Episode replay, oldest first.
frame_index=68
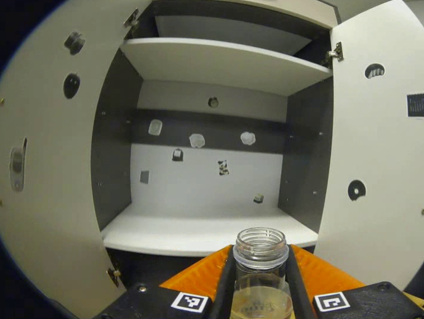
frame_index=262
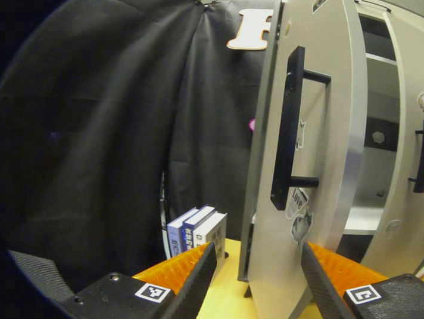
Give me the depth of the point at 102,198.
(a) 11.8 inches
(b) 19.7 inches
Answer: (b)
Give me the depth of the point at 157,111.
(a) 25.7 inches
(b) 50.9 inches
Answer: (a)
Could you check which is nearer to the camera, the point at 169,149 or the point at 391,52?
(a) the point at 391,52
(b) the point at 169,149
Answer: (a)
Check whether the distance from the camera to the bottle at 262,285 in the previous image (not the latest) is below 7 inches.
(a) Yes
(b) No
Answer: (a)
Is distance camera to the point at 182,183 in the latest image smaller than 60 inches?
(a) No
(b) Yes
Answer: (b)
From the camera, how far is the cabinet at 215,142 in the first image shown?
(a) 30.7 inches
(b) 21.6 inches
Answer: (b)
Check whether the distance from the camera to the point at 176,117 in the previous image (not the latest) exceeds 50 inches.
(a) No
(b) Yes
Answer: (a)
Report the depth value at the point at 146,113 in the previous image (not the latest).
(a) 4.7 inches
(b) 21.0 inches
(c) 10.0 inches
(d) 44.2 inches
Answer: (b)
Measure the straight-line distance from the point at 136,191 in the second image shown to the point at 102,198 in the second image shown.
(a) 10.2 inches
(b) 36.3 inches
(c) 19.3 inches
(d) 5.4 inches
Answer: (d)
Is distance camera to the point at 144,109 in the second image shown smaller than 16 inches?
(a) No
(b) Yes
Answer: (a)
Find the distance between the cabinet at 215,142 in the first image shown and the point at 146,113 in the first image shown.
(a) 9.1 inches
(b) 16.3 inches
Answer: (a)
